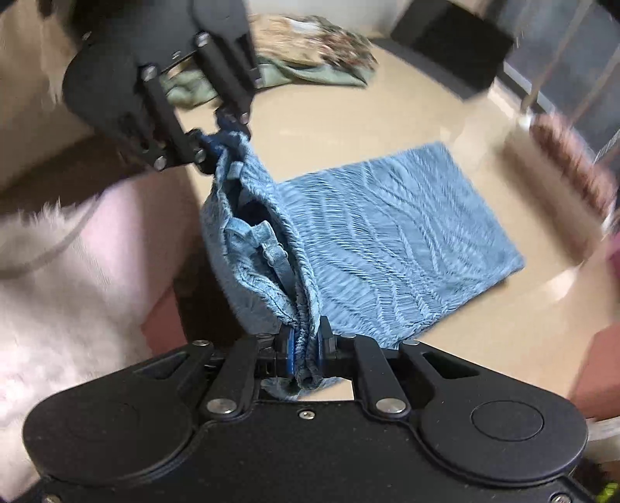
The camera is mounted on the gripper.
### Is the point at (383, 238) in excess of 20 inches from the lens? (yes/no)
no

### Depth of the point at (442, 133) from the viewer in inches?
15.1 inches

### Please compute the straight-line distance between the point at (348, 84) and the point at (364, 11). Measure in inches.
15.0 inches

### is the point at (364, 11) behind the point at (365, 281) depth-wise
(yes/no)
yes

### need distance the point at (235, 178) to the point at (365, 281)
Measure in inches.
5.6 inches

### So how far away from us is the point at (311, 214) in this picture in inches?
10.5 inches

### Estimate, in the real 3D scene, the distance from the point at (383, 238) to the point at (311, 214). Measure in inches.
2.8 inches

